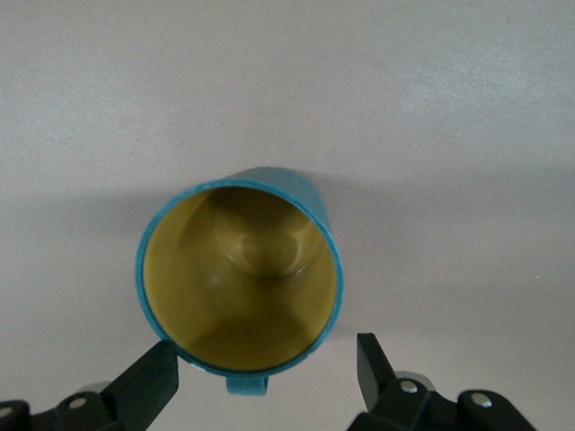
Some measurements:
Guess how far the cup near (239, 273) is from the lens. No need to be exact.
=> It's about 0.21 meters away.
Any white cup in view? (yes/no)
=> No.
